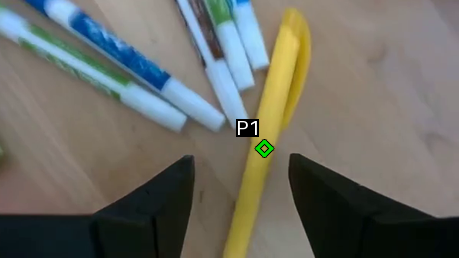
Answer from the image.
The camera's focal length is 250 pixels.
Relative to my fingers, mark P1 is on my right.
